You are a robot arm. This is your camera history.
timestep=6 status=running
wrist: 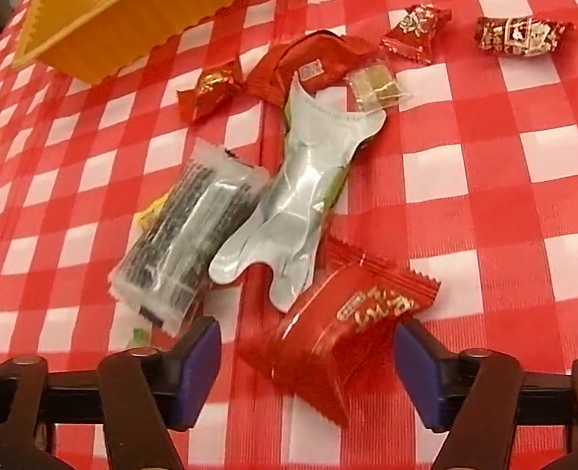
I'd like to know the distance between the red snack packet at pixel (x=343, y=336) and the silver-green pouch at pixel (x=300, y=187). ~2.9 inches.
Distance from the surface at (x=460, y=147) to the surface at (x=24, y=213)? ~11.6 inches.
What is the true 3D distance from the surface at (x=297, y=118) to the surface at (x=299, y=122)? ~0.1 inches.
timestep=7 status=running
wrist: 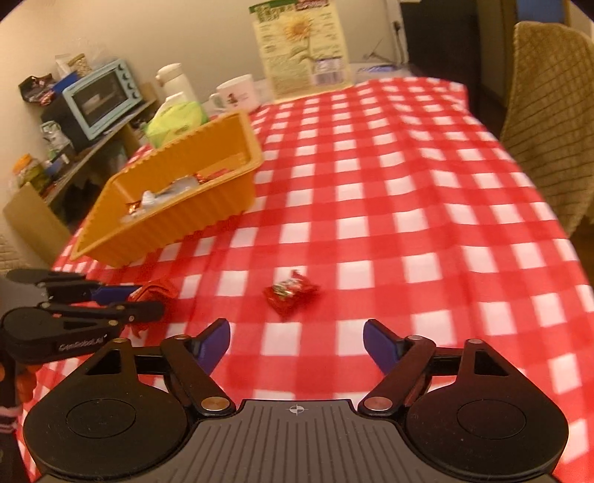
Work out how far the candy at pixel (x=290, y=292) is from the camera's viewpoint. ~8.3 inches.
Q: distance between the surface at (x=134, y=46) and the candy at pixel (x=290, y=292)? ~61.5 inches.
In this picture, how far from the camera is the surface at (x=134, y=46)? ~36.7 inches.
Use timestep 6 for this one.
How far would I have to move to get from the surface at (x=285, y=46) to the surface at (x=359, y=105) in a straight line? ~2.2 inches.
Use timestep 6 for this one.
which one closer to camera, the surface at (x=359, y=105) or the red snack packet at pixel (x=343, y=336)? The red snack packet at pixel (x=343, y=336).
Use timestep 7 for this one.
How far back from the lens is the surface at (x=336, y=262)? ~9.4 inches.
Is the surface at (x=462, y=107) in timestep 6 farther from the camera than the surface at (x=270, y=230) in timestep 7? Nope.
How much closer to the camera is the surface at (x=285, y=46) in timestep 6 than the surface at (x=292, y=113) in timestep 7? 8.5 inches.
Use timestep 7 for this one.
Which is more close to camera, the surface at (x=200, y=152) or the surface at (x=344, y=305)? The surface at (x=344, y=305).
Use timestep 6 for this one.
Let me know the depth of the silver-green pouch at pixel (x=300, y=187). ~9.0 inches.
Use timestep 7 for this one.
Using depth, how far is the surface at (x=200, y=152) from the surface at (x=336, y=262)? ~12.3 inches.
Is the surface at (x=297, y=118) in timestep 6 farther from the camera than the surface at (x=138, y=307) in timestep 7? Yep.
